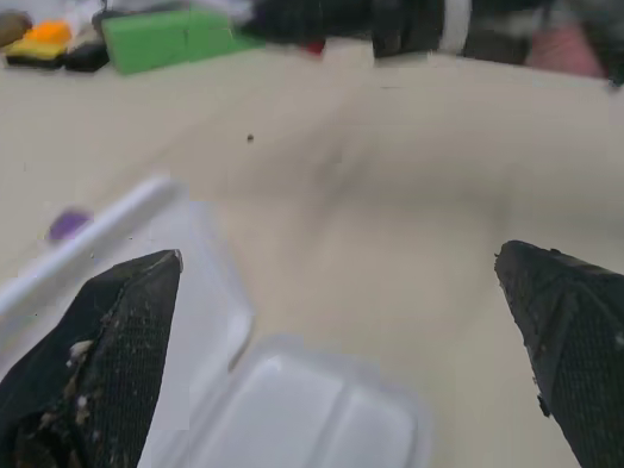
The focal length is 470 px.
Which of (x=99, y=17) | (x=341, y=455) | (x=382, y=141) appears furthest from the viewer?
(x=99, y=17)

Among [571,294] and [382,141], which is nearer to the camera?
[571,294]

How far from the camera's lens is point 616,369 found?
67mm

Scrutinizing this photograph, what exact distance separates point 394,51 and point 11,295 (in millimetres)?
194

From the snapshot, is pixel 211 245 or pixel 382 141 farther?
pixel 382 141

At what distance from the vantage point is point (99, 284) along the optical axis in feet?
0.255

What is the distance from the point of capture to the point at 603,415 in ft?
0.229

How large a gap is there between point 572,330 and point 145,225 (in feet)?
0.493

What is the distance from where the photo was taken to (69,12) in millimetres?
660

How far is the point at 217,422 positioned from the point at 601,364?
0.568 ft

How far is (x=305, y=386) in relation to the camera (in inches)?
8.74

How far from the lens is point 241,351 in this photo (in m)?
0.231

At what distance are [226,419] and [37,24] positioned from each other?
690 millimetres

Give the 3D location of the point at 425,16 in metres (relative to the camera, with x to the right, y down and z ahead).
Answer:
(0.052, -0.101, 0.213)

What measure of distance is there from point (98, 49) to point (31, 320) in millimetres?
506

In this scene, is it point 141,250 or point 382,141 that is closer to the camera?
point 141,250

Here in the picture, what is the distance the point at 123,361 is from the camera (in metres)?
0.071

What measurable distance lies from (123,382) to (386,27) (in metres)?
0.191

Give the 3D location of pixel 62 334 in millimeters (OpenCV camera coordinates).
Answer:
(-36, 15, 67)

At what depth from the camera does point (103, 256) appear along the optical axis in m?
0.164

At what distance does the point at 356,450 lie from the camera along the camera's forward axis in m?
0.200

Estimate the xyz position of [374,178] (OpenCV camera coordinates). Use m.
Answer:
(0.048, -0.043, 0.360)

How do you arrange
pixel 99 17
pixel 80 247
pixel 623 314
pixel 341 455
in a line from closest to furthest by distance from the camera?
pixel 623 314
pixel 80 247
pixel 341 455
pixel 99 17
